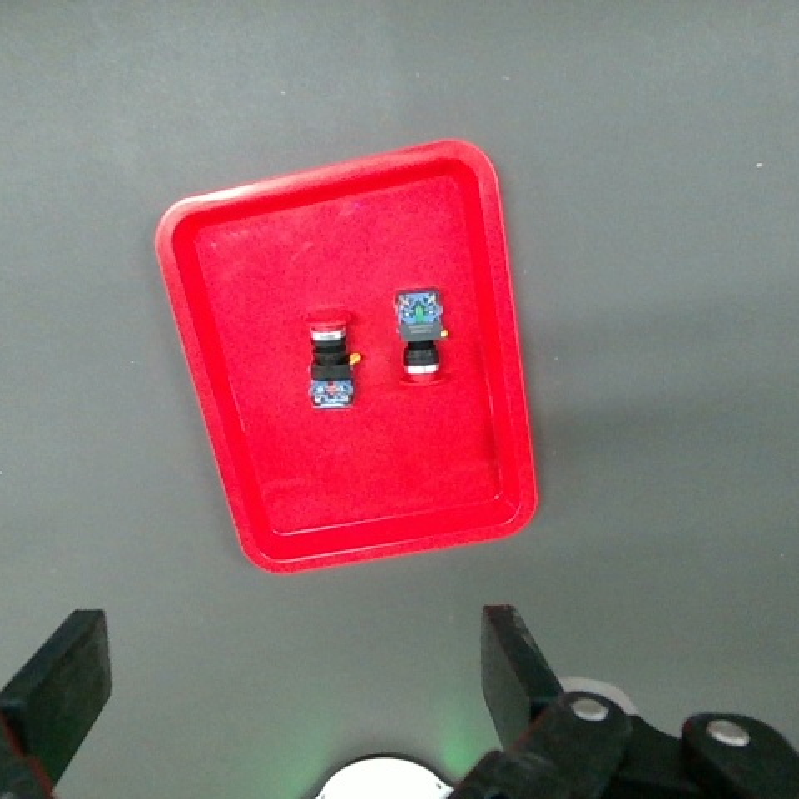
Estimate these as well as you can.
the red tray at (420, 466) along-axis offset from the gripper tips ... 415 mm
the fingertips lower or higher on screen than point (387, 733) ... Higher
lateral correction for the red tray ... Right
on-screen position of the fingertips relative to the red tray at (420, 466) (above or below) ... Below
